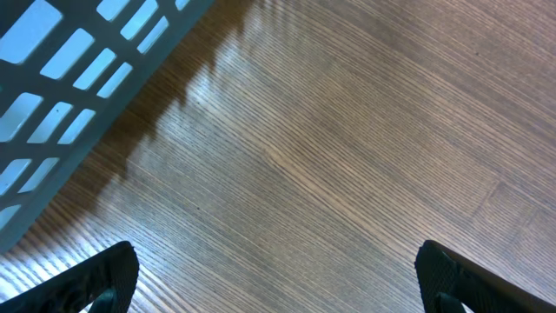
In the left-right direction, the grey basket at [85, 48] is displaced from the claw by 0.094 metres to the left.
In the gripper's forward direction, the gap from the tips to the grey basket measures 0.075 metres.
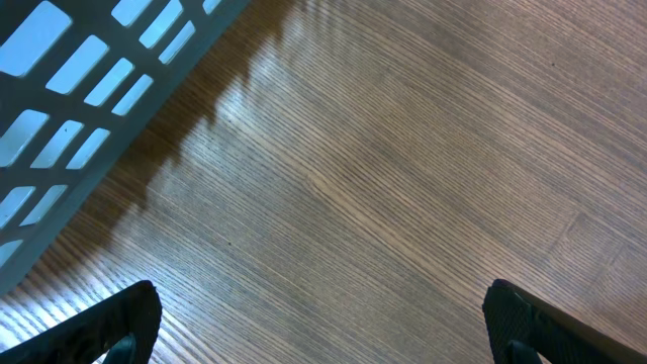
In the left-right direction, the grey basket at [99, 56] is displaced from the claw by 0.095 metres to the left.
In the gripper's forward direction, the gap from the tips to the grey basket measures 0.076 metres.
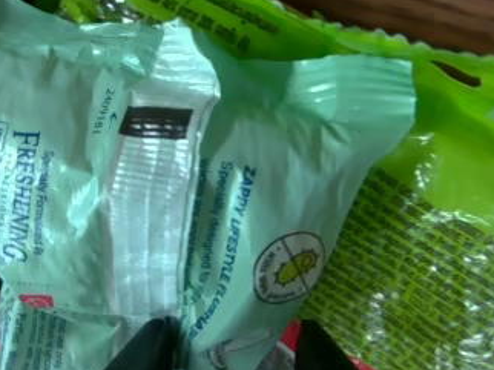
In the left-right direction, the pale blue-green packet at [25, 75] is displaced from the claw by 0.036 metres to the left.
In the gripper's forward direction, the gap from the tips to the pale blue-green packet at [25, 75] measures 0.012 metres.
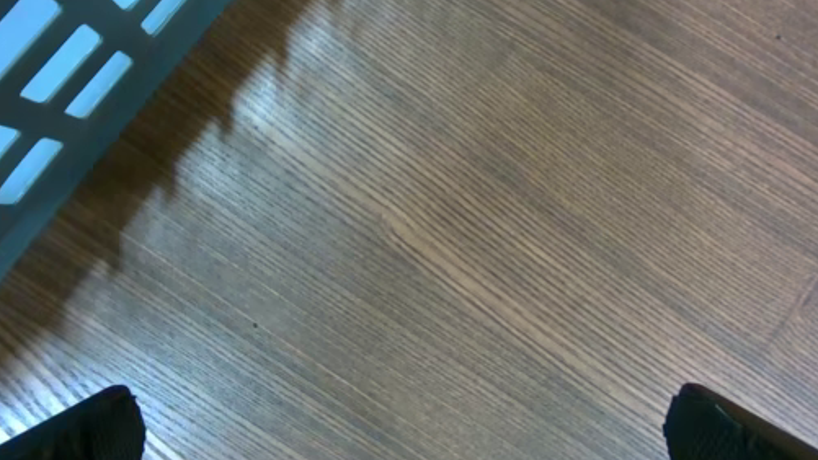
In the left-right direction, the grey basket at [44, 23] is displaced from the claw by 0.097 metres to the left.
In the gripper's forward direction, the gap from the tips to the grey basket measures 0.079 metres.
